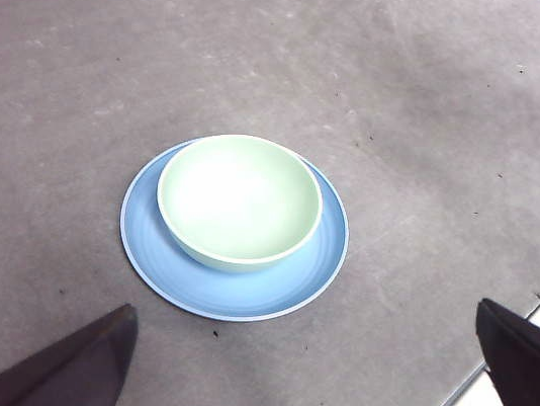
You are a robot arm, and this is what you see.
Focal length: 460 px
Would you say the green bowl at (239, 198) is wider than 8 cm?
a. No b. Yes
=> b
Using the green bowl at (239, 198) as the origin, is the blue plate at (273, 292) up or down along the image's vertical axis?
a. up b. down
=> b
